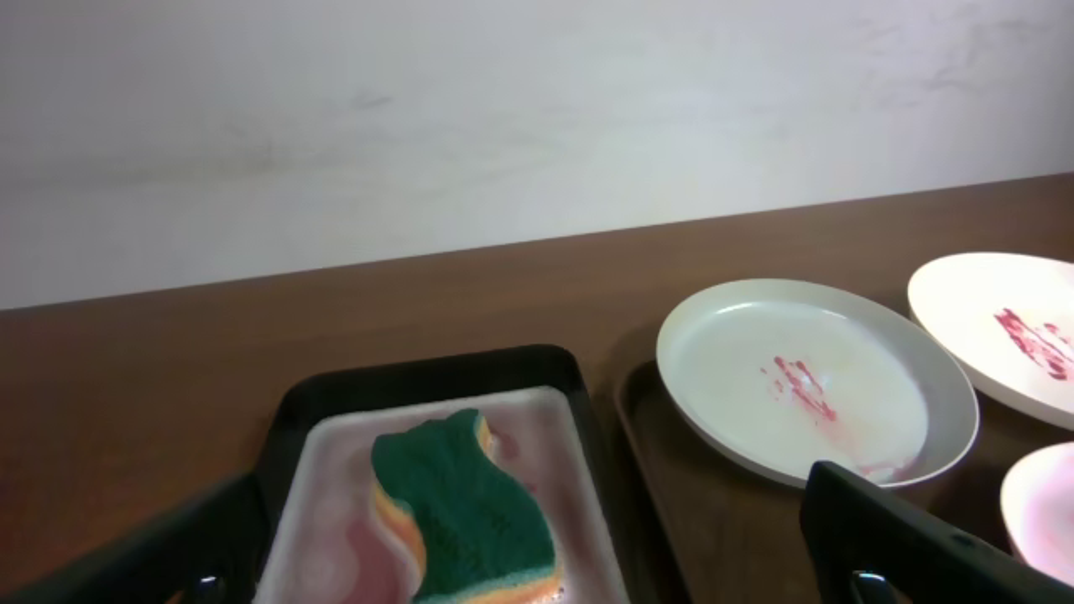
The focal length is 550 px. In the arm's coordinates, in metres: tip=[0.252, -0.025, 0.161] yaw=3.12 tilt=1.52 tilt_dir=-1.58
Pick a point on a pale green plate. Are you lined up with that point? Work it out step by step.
Pale green plate: at (813, 378)
Going straight down, the gripper lands: below the image
Error right in the image ≈ 0.174 m
Error up in the image ≈ 0.229 m
Image right, in the arm's axes = (cos(yaw), sin(yaw)) = (cos(3.12), sin(3.12)) = (-1.000, 0.022)
Image up, in the arm's axes = (-sin(yaw), cos(yaw)) = (-0.022, -1.000)
Move = error right * image right + error up * image up = 0.174 * (-1.000, 0.022) + 0.229 * (-0.022, -1.000) = (-0.179, -0.225) m
Goal = tip + move = (0.252, -0.025) + (-0.179, -0.225) = (0.073, -0.250) m
Distance to move = sqrt((-0.179)^2 + (-0.225)^2) = 0.288 m
Lined up (within 0.02 m)? 0.288 >= 0.02, so no
